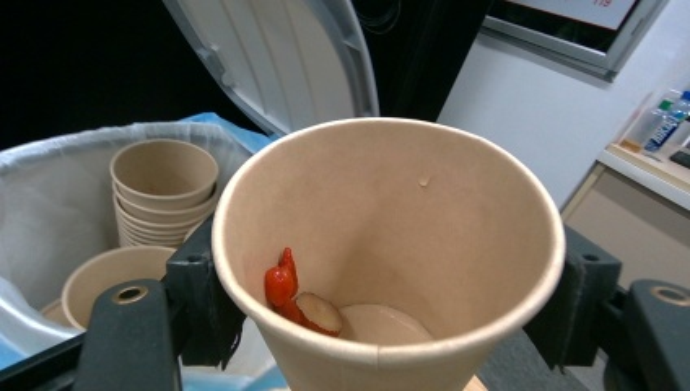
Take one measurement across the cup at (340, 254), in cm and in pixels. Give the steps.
Physical size ≈ 6.6 cm
Edges: (213, 254), (563, 254)
Apparent size = 563 - 213 = 350 px
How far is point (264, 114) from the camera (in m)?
0.303
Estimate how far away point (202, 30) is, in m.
0.267
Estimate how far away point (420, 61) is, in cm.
134.3
